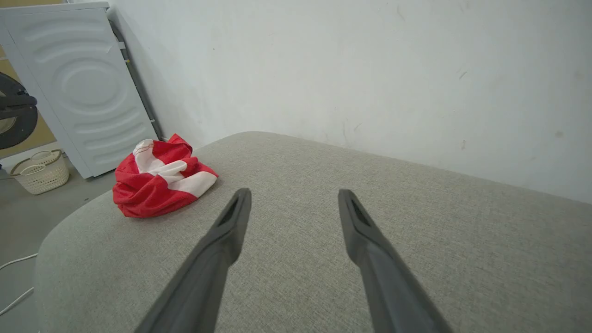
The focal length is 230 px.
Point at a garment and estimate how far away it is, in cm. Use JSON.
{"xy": [157, 181], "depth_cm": 30.0}
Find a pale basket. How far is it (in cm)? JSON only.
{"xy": [39, 170], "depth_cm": 125.8}
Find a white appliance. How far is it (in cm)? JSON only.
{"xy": [79, 88], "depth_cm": 120.7}
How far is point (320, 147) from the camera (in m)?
0.472
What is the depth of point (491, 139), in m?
0.391
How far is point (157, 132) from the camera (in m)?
1.619
